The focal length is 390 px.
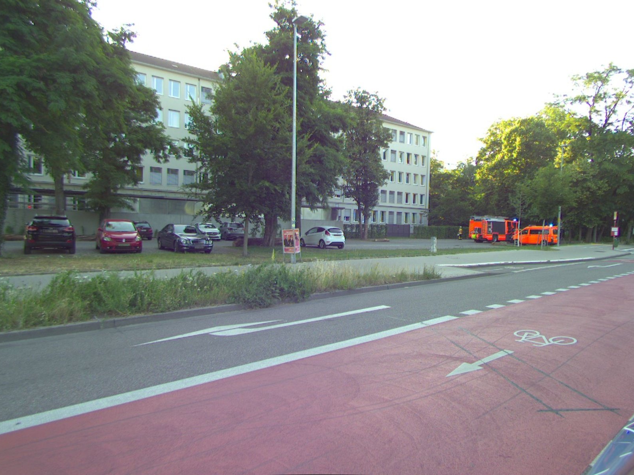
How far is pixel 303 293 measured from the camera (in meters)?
8.85

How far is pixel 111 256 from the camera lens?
15634 millimetres

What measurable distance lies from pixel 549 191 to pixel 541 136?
30832mm

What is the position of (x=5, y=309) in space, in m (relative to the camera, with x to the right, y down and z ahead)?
(-4.68, 1.04, 5.97)

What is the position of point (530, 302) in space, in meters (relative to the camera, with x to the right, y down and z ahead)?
(4.63, 1.36, 8.50)

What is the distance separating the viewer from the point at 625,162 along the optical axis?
44.5m

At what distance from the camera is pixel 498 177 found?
212ft

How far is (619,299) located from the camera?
29.5 ft

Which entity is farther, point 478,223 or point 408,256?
point 478,223

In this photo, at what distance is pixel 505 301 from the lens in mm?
8592

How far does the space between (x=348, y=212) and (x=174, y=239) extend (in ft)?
133

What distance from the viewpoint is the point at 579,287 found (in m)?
10.7

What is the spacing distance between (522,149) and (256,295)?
59.0 m

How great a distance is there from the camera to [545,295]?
9.42 m

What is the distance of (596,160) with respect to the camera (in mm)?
44729

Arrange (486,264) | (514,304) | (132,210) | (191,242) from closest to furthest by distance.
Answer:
1. (514,304)
2. (486,264)
3. (191,242)
4. (132,210)

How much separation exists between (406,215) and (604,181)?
91.2 ft

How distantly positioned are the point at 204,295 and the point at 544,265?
52.7 ft

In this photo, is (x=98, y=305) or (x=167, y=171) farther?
(x=167, y=171)

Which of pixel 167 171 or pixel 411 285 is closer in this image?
pixel 411 285

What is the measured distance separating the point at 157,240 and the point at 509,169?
5615 cm

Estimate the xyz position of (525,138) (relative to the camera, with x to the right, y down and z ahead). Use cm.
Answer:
(2934, -1342, 5487)

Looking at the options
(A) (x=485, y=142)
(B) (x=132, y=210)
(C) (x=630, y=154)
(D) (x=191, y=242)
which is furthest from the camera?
(A) (x=485, y=142)
